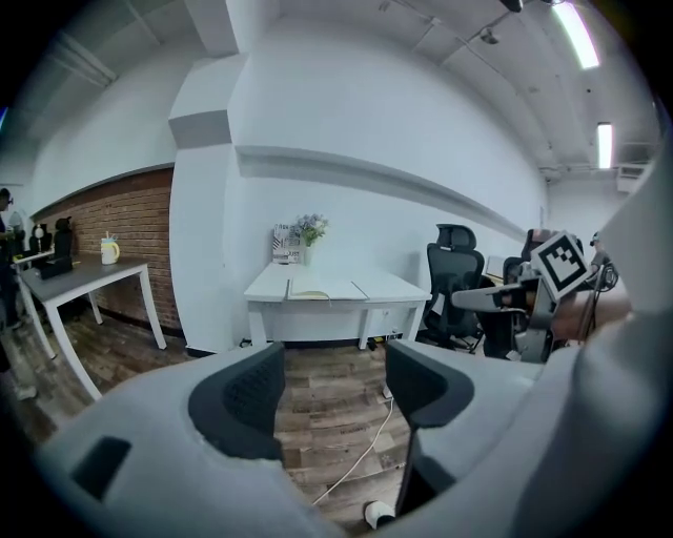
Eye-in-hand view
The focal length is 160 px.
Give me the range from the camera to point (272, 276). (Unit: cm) 72
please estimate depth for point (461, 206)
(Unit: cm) 131
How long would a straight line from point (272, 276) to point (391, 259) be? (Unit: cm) 92
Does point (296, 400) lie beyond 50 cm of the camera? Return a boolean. true
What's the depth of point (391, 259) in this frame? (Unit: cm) 125
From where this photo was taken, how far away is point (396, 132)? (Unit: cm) 89
